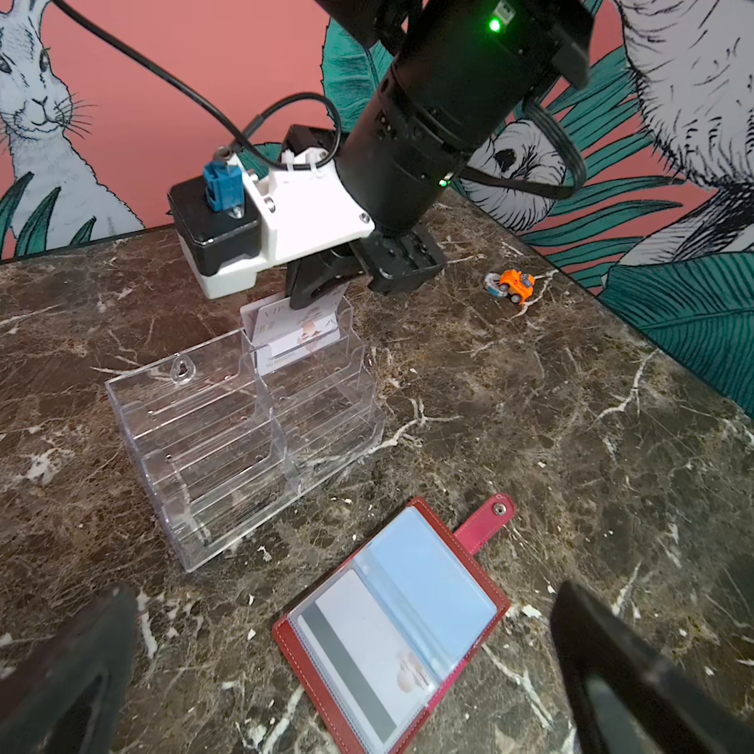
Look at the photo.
Prompt: Is the red card holder at (492, 516) leftward or rightward of the gripper?
Response: right

Prompt: Distance from the jaw tips to the red card holder at (492, 516) along the approach axis (cm)? Just the number.
Response: 20.4

